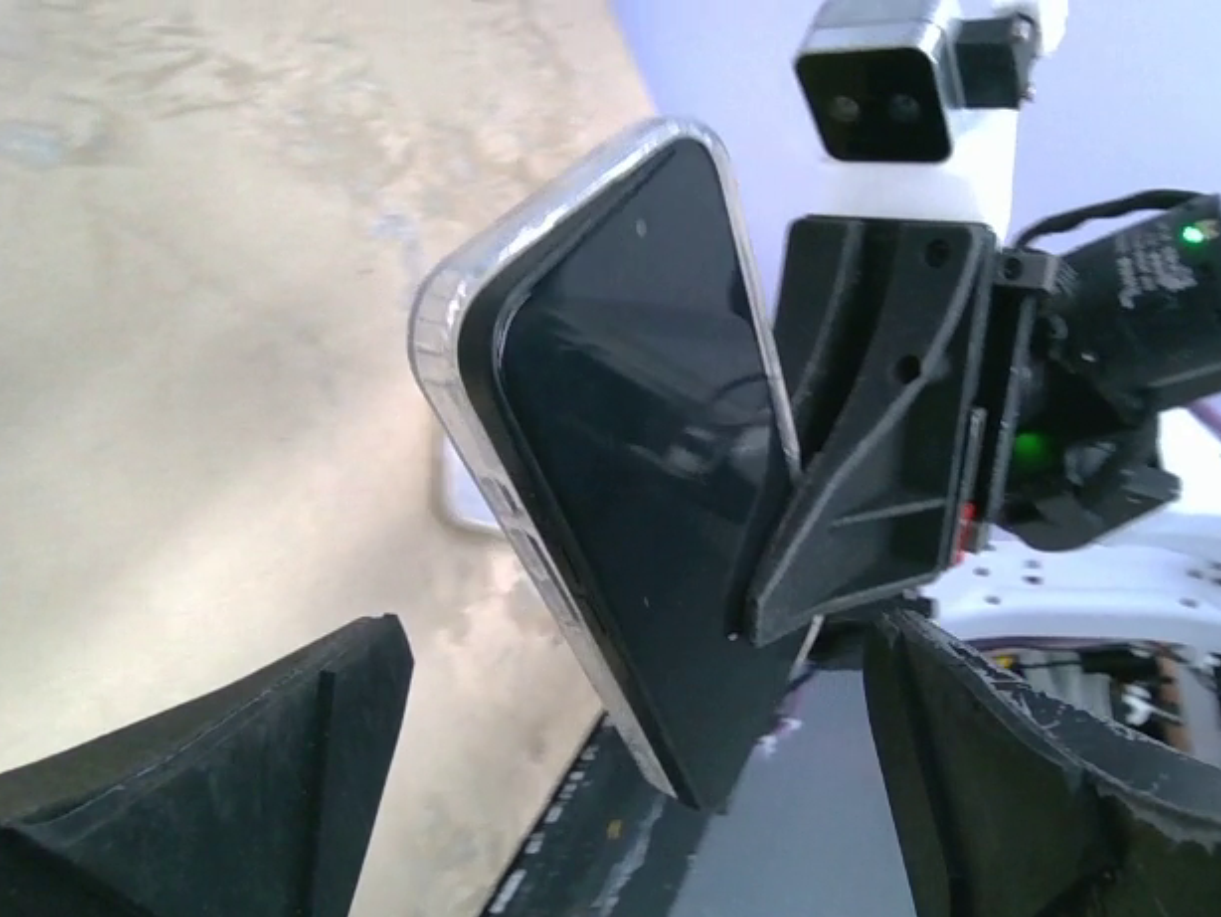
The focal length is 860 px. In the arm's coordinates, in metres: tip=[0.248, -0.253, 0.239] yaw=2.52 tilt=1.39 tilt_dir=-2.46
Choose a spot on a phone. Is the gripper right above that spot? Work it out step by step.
Phone: pixel (633, 428)
Spot straight below the gripper: (57, 733)
Error right in the picture ≈ -0.006 m (measured parallel to the ground, though from here the point appears right of the landing spot)
Error up in the picture ≈ 0.035 m
Picture right, in the arm's axes = (cos(yaw), sin(yaw)) = (cos(2.52), sin(2.52)) = (-0.813, 0.582)
Picture up, in the arm's axes = (-sin(yaw), cos(yaw)) = (-0.582, -0.813)
Move = error right · picture right + error up · picture up = -0.006 · (-0.813, 0.582) + 0.035 · (-0.582, -0.813) = (-0.015, -0.032) m
Target = tip + move = (0.248, -0.253) + (-0.015, -0.032) = (0.233, -0.285) m
Length of the move = √((-0.015)² + (-0.032)²) = 0.035 m
Lined up (within 0.02 m)? 0.035 ≥ 0.02, so no
